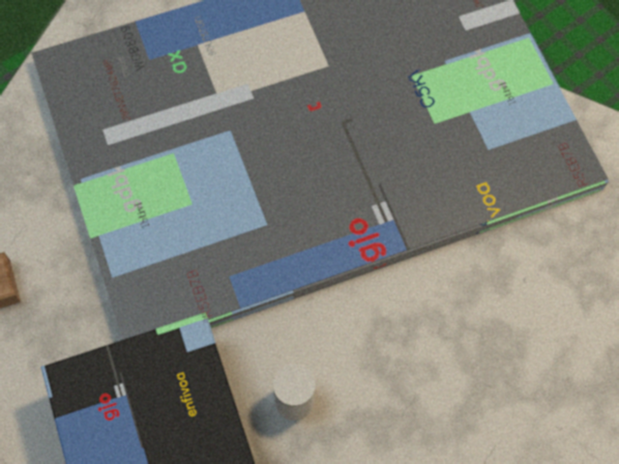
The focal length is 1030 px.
the spot at pixel (4, 45) compared to the book near (302, 145), nearer:
book near (302, 145)
the spot at pixel (46, 94) compared to the spot at pixel (112, 426), nearer:
spot at pixel (112, 426)
the spot at pixel (121, 304) depth (inches):
18
the spot at pixel (552, 203) distance to camera (inches):
19
distance the book near (302, 145) to the spot at pixel (112, 426) (inches):
6
distance between the spot at pixel (4, 45) and the spot at pixel (121, 304) (inches):
34
estimated depth of the spot at pixel (92, 47) (inches):
20
